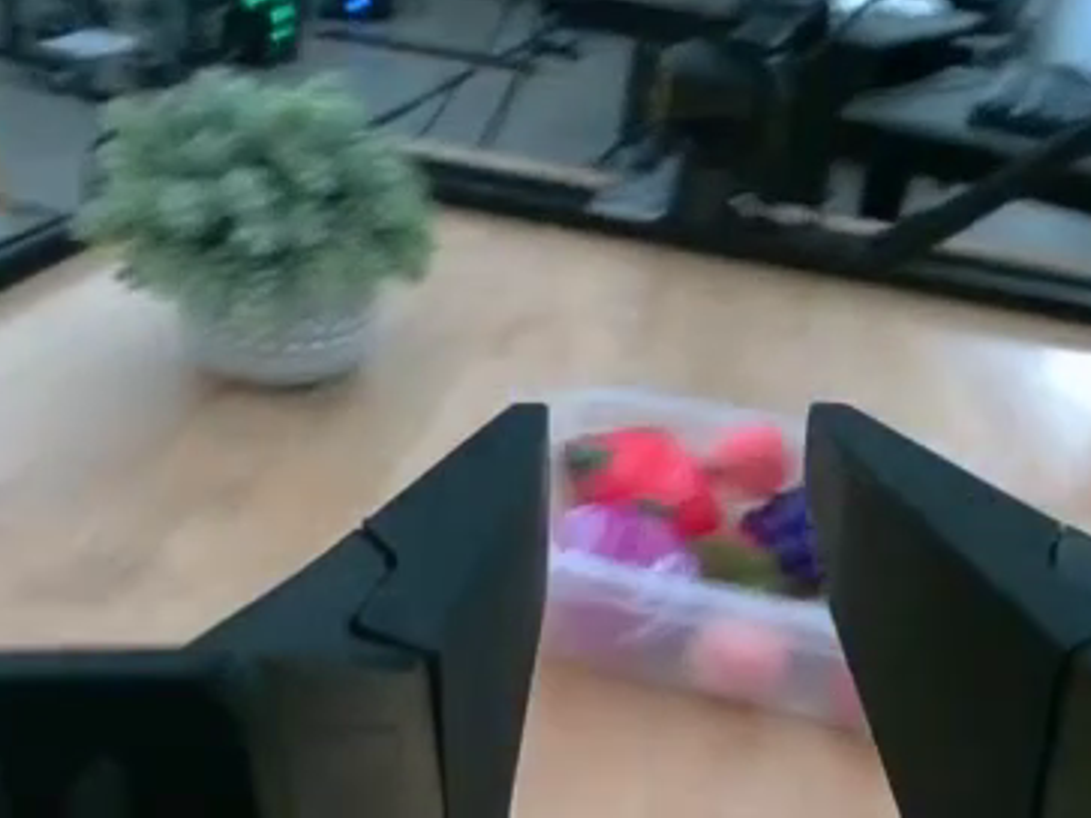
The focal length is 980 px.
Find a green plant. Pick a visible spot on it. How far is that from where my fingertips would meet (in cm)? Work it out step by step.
Where the fingertips would meet: pixel (686, 457), depth ≈ 11.0 cm
Green plant: pixel (259, 206), depth ≈ 39.8 cm
Ahead = object depth − fingertip depth = 39.8 − 11.0 = 28.8 cm
Right of the fingertips ≈ -14.8 cm
Down from the fingertips ≈ -5.2 cm
Total distance = √(ahead² + right² + down²) = √(28.8² + (-14.8)² + (-5.2)²) = 32.8 cm
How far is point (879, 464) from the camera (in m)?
0.088
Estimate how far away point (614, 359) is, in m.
0.546
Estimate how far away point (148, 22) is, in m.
3.946
